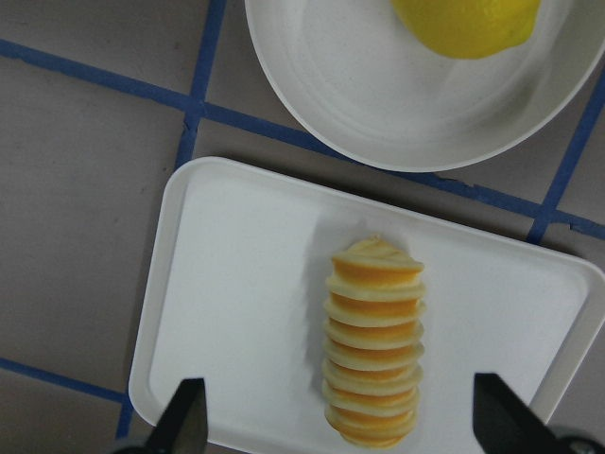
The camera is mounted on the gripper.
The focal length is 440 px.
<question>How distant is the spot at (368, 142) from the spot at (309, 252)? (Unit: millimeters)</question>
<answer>86 millimeters.</answer>
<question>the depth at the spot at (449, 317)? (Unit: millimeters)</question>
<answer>312 millimeters.</answer>
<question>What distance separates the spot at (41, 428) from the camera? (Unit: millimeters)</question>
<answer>366 millimeters.</answer>
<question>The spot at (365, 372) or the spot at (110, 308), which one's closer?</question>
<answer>The spot at (365, 372).</answer>
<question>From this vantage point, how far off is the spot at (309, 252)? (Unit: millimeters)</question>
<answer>304 millimeters.</answer>
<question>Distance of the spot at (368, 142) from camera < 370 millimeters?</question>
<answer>Yep.</answer>
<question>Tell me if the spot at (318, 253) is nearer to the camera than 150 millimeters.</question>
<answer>Nope.</answer>
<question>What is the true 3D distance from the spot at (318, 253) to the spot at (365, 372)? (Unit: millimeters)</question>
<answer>83 millimeters.</answer>
